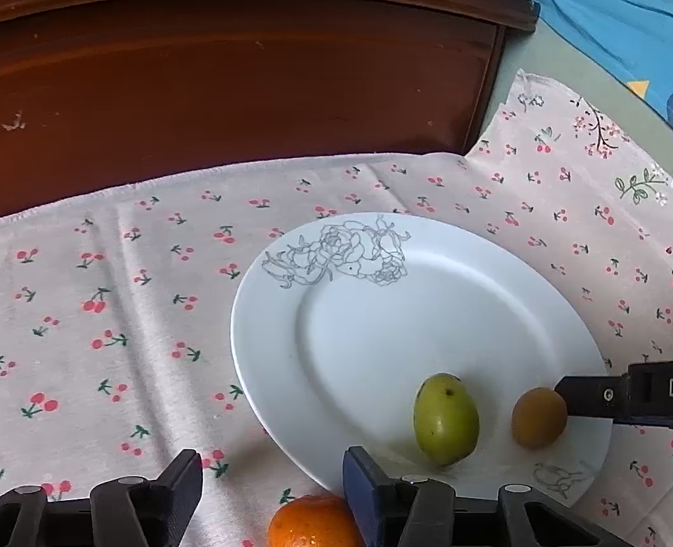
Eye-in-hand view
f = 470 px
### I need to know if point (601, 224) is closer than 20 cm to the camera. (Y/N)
N

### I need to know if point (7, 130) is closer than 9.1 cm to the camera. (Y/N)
N

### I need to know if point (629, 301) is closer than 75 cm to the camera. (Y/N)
Y

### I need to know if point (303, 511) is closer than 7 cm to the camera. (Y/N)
N

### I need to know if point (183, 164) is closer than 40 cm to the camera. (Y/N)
Y

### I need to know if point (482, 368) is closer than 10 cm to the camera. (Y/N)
N

